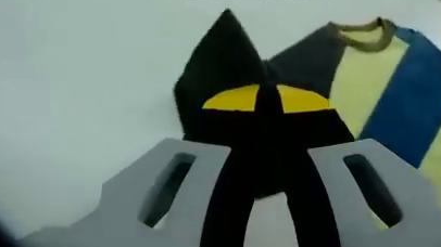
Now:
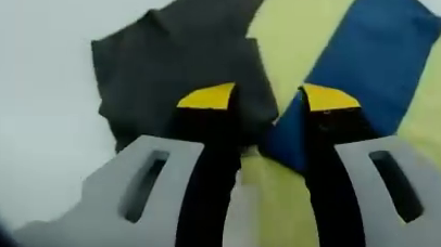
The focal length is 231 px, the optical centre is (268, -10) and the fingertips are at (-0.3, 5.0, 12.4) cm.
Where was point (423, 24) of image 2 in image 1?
out of view
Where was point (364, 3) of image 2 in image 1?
[408, 61]
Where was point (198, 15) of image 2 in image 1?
[297, 67]
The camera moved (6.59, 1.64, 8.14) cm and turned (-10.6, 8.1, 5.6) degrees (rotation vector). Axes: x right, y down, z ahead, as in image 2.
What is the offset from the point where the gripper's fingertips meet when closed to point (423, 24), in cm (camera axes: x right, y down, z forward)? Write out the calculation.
In image 1: out of view, so can't triangulate
Depth ~ 25.7 cm
Right of the camera ~ 20.7 cm
Down from the camera ~ 4.6 cm
From the fingertips = (right, down, depth) - fingertips = (20.7, 4.6, 25.7) - (-0.3, 5.0, 12.4) = (21.0, -0.4, 13.3) cm
If I closed now, would that point be between the fingertips? no
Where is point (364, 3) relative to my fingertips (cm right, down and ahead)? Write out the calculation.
In image 1: (408, 61)
Lens distortion: too large to triangulate
Depth ~ 26.9 cm
Right of the camera ~ 11.9 cm
Down from the camera ~ 1.7 cm
From the fingertips = (right, down, depth) - fingertips = (11.9, 1.7, 26.9) - (-0.3, 5.0, 12.4) = (12.2, -3.3, 14.5) cm
If I closed now, would that point be between the fingertips? no
